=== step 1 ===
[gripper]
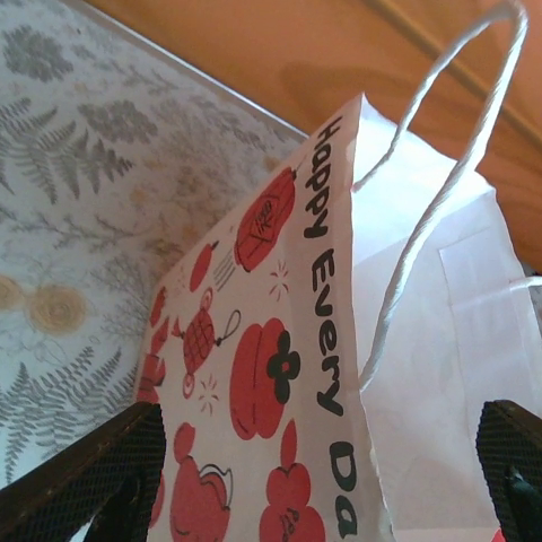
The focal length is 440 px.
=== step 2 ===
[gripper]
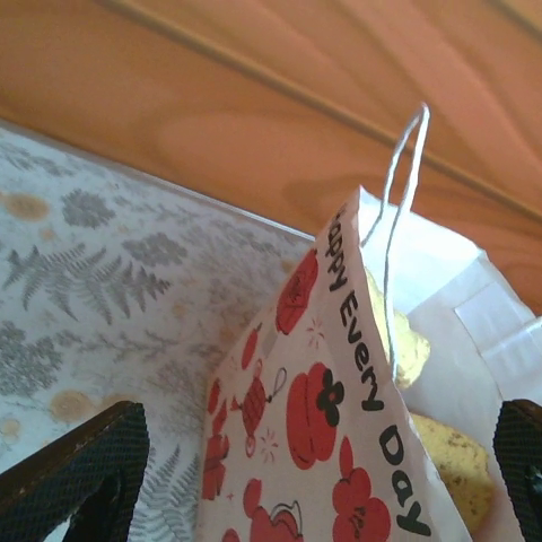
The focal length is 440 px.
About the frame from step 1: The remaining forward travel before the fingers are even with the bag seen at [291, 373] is 0.073 m.
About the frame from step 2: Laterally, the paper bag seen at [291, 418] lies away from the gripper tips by 0.016 m left.
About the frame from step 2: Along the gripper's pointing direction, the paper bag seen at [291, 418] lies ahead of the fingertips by 0.120 m.
